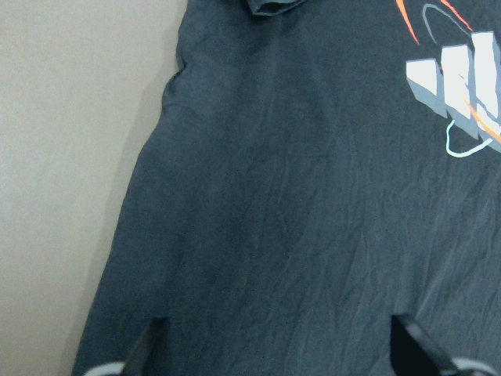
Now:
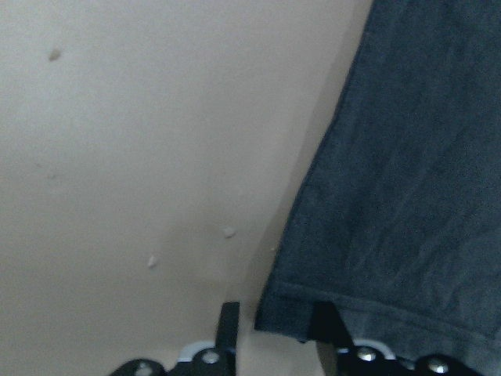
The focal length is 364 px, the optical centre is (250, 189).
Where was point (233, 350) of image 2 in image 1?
on the gripper
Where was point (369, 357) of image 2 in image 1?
out of view
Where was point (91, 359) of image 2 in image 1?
out of view
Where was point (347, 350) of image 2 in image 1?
on the gripper
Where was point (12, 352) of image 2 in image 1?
out of view
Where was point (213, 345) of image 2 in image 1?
on the gripper
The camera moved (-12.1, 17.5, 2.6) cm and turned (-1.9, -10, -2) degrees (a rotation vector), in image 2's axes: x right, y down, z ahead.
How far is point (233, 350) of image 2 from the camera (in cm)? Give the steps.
Same point in image 1: it moves with the camera, so can't triangulate
Depth by eye ≈ 11.6 cm
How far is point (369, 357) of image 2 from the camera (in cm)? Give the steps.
Same point in image 1: out of view, so can't triangulate
Depth by eye ≈ 11.1 cm
